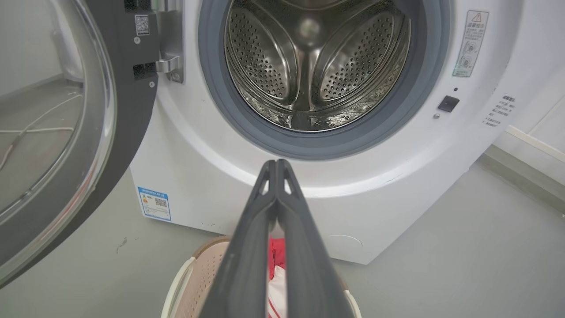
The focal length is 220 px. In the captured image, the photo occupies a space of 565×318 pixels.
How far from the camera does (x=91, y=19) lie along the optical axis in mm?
138

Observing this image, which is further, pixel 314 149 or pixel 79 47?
pixel 314 149

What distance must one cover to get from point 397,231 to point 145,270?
572 millimetres

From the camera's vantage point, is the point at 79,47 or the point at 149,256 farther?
the point at 149,256

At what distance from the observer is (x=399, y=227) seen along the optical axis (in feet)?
1.547

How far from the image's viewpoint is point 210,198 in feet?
1.553

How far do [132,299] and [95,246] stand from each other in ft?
0.539

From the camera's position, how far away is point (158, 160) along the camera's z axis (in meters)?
0.422

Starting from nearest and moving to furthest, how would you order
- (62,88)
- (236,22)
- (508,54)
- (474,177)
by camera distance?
(62,88) → (508,54) → (236,22) → (474,177)

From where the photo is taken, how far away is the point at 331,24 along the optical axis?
59.4cm

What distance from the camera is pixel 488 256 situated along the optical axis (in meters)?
0.736

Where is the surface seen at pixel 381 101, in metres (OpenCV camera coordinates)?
(0.181, -0.093, 0.386)

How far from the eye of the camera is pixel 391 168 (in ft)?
1.300

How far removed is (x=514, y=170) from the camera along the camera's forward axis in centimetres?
123.8

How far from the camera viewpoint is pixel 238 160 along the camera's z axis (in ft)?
1.403

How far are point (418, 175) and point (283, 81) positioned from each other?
0.473 metres

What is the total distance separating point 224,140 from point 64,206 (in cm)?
24.3

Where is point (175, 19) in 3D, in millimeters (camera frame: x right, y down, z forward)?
(-140, -178, 285)

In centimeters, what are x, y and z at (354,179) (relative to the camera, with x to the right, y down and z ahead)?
(14.3, 5.0, 42.2)

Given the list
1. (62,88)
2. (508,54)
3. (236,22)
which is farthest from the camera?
(236,22)

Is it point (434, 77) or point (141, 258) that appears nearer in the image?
point (434, 77)

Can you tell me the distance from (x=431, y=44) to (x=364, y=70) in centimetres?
39.9

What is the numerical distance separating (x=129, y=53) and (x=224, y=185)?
27.6 centimetres
